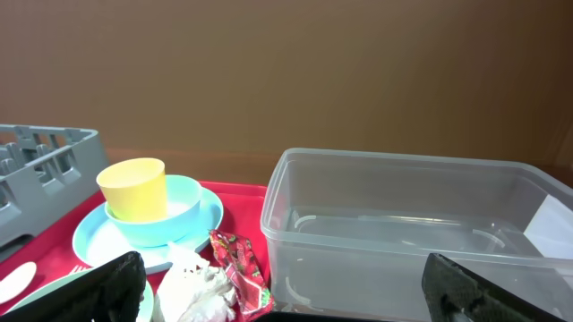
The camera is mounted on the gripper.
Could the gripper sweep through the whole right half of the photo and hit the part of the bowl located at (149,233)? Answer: no
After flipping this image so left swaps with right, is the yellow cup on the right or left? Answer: right
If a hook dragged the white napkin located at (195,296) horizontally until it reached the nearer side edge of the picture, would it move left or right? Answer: left
